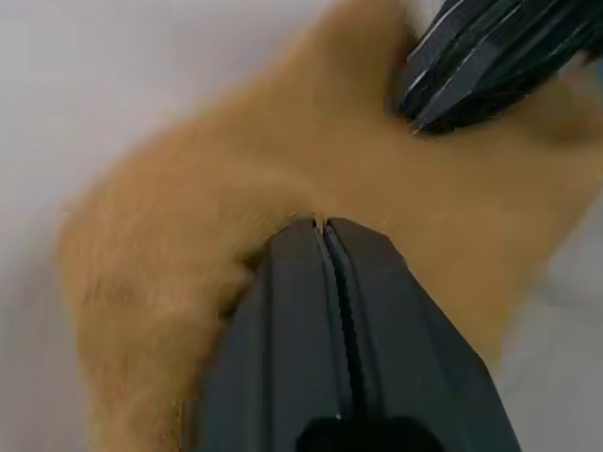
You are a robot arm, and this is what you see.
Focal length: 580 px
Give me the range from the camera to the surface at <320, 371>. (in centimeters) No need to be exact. 6 centimeters
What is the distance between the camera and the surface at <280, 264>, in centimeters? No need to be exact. 8 centimeters
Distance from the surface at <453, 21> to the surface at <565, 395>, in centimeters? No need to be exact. 9 centimeters
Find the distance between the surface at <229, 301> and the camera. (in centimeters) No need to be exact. 8 centimeters
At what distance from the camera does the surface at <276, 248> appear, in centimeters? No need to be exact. 9 centimeters
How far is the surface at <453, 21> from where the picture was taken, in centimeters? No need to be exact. 15 centimeters
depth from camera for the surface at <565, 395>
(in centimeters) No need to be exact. 13 centimeters
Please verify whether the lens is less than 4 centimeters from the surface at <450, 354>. no
